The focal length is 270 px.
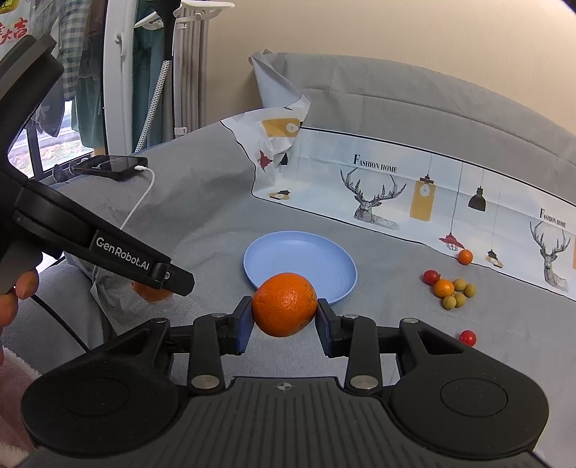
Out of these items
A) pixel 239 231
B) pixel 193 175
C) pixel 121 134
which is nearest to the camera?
pixel 193 175

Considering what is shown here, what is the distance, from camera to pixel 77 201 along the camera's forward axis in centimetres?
30.7

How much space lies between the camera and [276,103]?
72.6 centimetres

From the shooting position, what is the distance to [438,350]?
7.3 cm

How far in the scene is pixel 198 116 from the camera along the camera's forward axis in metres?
1.068

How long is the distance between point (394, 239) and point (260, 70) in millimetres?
654

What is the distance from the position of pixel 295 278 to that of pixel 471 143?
0.732 m

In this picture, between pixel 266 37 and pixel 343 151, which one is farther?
pixel 266 37

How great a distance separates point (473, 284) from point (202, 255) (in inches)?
22.23

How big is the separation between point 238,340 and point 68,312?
1.040 feet

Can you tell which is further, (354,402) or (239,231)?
(239,231)

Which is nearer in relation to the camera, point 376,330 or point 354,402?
point 354,402

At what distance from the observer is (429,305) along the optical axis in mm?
426

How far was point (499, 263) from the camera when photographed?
53.8 cm

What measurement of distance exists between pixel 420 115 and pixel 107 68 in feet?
3.951

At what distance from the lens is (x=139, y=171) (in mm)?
400

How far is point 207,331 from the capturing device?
0.275 ft

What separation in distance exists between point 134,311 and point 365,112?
0.727m

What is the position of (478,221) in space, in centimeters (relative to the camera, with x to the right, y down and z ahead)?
(54.0, -5.5, 61.1)

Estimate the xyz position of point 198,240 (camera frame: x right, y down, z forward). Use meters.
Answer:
(-0.170, -0.002, 0.508)

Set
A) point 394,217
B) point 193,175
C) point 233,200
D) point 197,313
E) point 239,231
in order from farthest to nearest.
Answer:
point 394,217 → point 233,200 → point 239,231 → point 193,175 → point 197,313

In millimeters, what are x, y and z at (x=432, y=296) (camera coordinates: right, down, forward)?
(275, 104, 446)

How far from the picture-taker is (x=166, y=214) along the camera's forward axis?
0.439 metres
